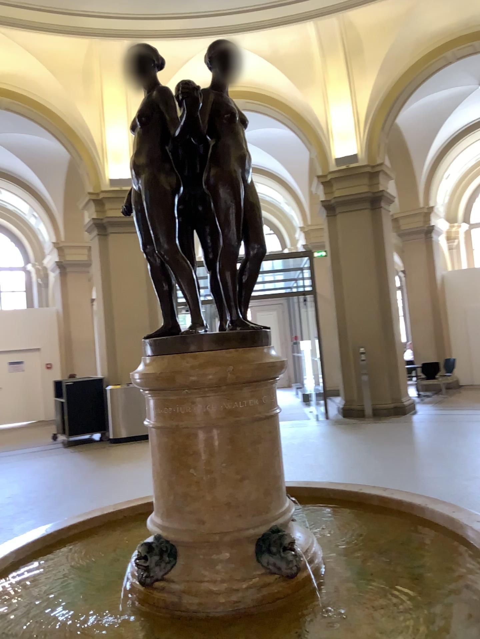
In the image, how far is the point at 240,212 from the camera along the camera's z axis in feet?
5.73

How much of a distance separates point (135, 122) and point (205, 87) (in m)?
0.28

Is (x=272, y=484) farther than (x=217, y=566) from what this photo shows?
Yes

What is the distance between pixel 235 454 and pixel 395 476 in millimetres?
1262

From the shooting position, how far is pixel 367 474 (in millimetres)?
2666

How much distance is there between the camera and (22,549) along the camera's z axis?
210cm

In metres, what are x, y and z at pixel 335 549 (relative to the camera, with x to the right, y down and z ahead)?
(0.36, 0.88, 2.02)

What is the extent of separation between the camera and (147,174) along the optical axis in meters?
1.71

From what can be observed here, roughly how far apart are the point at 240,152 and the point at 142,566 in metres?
1.34

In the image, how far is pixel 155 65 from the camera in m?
1.77

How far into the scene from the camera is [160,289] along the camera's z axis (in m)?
1.75

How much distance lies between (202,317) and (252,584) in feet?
2.85

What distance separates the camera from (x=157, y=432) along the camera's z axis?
167cm

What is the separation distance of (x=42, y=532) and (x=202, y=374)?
46.5 inches

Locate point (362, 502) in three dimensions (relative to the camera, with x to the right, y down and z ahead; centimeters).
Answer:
(55, 83, 239)

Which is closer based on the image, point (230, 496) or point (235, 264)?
point (230, 496)

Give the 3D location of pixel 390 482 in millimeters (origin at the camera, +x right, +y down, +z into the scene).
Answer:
(686, 756, 2447)

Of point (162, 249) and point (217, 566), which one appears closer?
point (217, 566)

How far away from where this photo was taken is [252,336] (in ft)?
5.50

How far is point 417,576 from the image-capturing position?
5.75 feet

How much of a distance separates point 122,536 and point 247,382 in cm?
120
